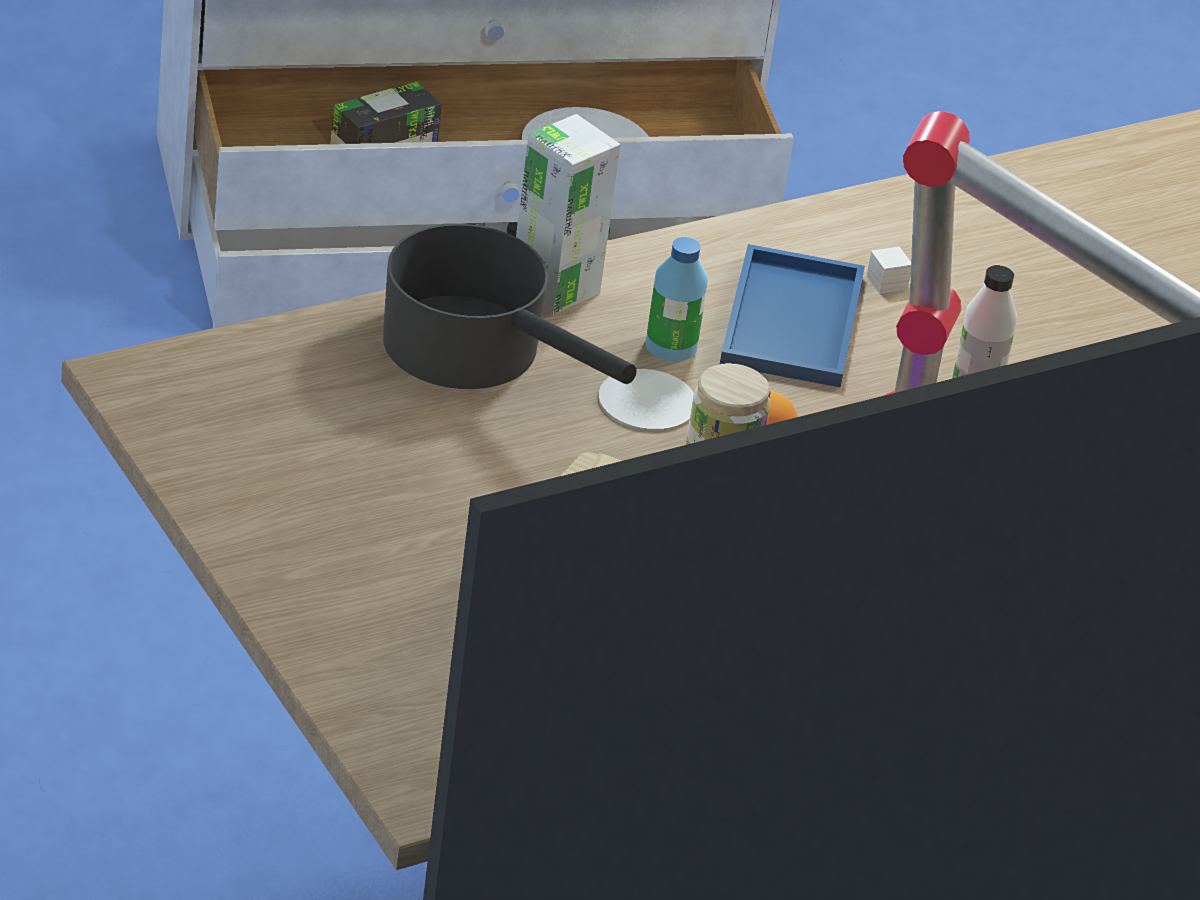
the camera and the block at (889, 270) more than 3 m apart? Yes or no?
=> Yes
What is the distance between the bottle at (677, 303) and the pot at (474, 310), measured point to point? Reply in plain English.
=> About 0.23 m, straight-line.
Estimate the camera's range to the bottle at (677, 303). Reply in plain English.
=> Close to 4.35 m.
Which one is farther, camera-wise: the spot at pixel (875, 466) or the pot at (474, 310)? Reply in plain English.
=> That's the pot at (474, 310).
